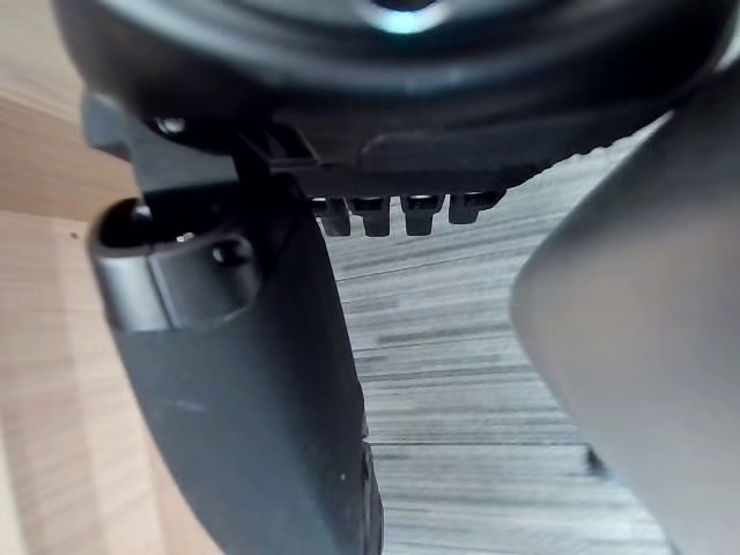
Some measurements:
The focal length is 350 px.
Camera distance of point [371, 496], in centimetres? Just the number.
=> 7
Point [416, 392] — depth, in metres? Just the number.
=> 0.65
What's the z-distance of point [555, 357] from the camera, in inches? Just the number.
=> 4
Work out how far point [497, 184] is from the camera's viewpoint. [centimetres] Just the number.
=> 8
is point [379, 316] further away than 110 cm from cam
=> no
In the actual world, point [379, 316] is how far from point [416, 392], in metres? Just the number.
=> 0.16
